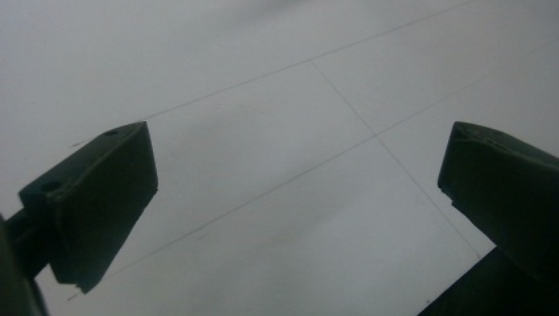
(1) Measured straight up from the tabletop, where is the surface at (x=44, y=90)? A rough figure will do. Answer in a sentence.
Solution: It's 0 mm up.
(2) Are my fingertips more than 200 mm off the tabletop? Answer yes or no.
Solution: no
